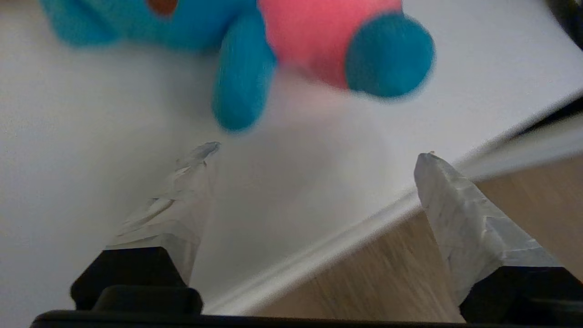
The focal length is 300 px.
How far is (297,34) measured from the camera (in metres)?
0.137

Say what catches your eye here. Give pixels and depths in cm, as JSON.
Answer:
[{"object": "blue toy", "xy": [319, 41], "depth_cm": 13.7}]

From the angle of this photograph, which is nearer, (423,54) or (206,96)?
(423,54)

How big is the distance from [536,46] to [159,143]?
0.946 feet

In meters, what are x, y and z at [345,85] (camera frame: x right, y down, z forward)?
(0.028, -0.039, 0.146)

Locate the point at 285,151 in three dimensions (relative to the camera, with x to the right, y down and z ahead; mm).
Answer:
(-2, -8, 170)

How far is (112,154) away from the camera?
0.151 metres

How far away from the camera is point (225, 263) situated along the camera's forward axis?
0.151 metres

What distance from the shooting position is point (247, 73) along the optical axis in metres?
0.133

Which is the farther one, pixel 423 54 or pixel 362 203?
pixel 362 203

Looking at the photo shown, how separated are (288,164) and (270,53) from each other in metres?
0.059

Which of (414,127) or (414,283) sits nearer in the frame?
(414,127)

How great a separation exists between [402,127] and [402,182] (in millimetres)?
36

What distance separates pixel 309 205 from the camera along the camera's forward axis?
164mm

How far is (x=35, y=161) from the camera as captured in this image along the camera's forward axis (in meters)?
0.143

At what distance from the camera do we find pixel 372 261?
0.721 meters

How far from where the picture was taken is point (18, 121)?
14.6 centimetres

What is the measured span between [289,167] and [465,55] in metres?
0.160
